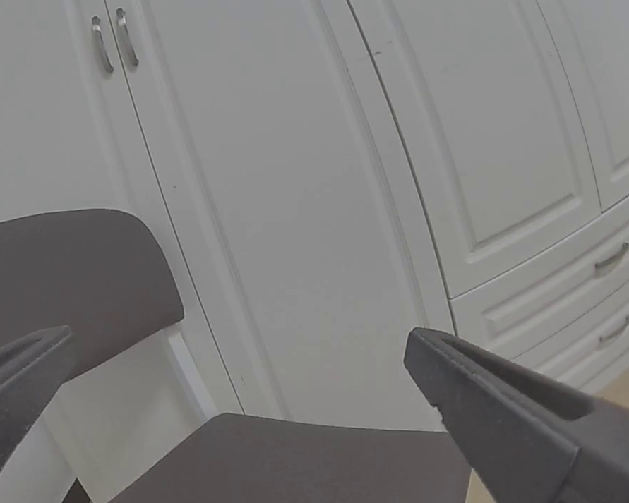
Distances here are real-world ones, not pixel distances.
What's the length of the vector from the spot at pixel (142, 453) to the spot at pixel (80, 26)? About 80.0 cm
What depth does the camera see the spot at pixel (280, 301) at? About 61.2 cm
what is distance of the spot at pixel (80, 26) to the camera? About 45.5 cm
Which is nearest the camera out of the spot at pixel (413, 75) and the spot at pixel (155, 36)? The spot at pixel (155, 36)
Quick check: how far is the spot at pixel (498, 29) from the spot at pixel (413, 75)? About 21.3 cm
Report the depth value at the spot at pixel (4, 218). About 50.6 cm
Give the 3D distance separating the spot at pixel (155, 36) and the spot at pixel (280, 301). About 48.6 cm
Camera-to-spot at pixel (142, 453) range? About 63.6 cm
